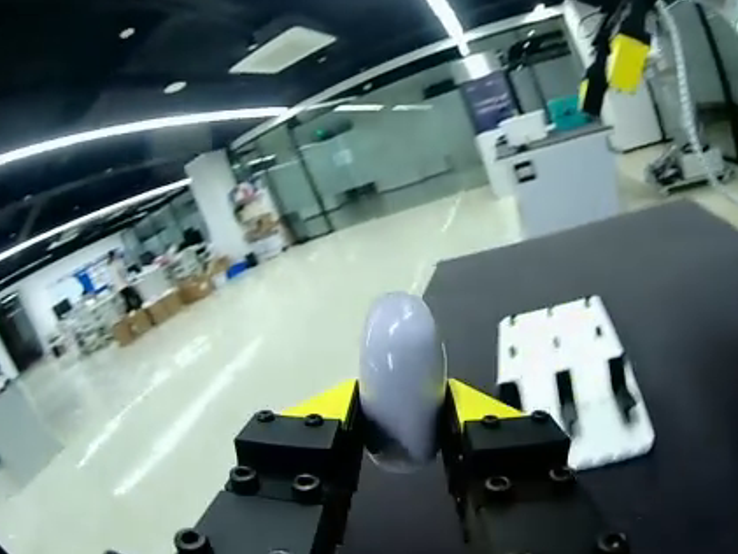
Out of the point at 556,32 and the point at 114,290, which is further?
the point at 114,290

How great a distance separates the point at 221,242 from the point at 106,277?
2541 millimetres

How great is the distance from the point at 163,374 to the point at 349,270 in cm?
224.0

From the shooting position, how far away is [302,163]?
18.482 feet

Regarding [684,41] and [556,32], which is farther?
[556,32]

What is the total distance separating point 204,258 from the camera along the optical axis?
5854 millimetres

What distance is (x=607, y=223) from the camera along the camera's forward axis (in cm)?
71.7

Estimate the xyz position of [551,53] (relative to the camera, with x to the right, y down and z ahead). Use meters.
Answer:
(2.359, -2.954, 3.798)

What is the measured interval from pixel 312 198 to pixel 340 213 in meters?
0.53

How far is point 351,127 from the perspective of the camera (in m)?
5.22

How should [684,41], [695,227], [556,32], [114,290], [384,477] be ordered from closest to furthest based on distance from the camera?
[384,477] < [695,227] < [684,41] < [556,32] < [114,290]

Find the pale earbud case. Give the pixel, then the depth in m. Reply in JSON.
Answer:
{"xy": [398, 351], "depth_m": 0.104}

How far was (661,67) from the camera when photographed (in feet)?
6.07

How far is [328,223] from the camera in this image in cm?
588.2

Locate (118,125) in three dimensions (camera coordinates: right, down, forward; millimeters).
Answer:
(-3036, -1667, 3358)

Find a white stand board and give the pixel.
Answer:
(575, 379)

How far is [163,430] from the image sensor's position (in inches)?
87.91

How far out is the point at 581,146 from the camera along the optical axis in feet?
7.10

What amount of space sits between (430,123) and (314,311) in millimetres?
3235
